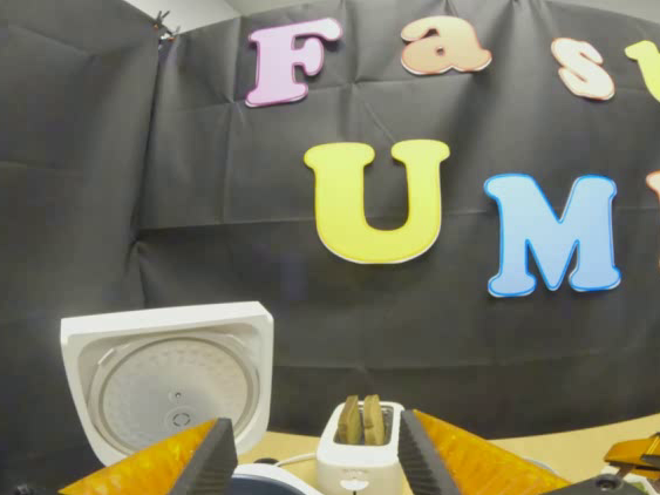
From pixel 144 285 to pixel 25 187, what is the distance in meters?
0.50

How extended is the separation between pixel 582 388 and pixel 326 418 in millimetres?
681

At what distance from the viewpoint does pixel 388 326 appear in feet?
2.85

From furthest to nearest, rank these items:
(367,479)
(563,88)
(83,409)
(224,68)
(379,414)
(224,68)
(563,88)
(379,414)
(367,479)
(83,409)

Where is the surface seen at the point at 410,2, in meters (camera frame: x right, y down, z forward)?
(0.264, -0.867, 0.911)

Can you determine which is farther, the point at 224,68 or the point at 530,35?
the point at 224,68

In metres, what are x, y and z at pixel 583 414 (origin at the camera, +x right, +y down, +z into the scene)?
(0.674, 0.485, 0.718)

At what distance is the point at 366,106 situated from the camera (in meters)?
0.92

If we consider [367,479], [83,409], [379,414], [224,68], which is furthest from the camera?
[224,68]

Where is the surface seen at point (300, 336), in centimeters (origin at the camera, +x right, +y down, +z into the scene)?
(-7.2, 25.2, 91.1)

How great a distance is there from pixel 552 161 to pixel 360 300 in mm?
625

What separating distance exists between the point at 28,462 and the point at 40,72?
115.1 cm

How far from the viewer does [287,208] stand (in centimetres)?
94.2

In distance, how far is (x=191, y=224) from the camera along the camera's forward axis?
995mm

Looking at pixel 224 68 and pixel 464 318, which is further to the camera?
pixel 224 68

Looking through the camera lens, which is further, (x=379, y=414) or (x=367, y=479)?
(x=379, y=414)

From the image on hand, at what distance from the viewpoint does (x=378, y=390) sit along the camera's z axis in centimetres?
86.6

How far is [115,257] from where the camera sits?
3.047ft

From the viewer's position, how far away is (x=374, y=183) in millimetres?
903

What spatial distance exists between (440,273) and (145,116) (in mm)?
1033

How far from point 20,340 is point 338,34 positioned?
1.27 meters

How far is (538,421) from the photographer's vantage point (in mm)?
757

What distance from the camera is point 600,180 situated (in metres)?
0.73
